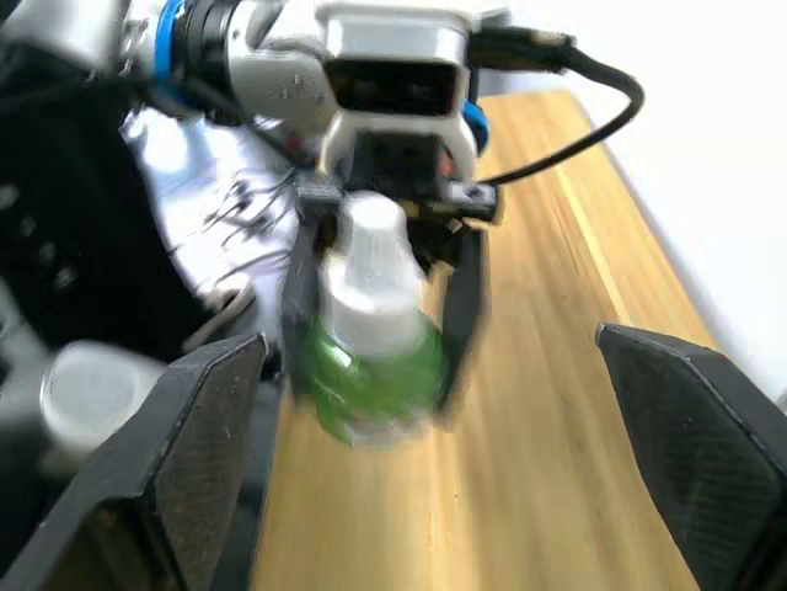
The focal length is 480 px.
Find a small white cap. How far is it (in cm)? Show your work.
Pixel: (373, 277)
Endpoints: (372, 192), (372, 353)
Apparent size = 353 - 192 = 161 px
Real size ≈ 4.5 cm
Distance = focal length · real size / apparent size = 480 · 4.5 / 161 = 13.4 cm
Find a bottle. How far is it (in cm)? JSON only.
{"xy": [375, 368], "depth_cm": 14.0}
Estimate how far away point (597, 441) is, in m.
0.281
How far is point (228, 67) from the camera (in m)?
0.246
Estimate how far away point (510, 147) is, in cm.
49.4
